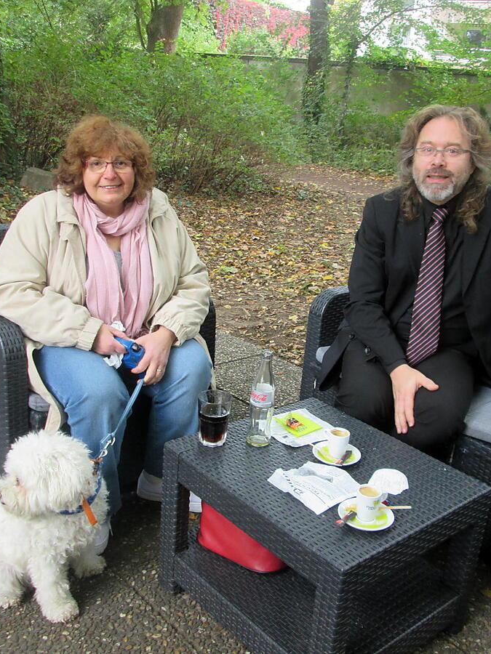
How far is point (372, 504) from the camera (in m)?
1.759
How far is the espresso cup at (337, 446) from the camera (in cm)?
204.5
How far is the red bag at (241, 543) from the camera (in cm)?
218.4
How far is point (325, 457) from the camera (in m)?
2.074
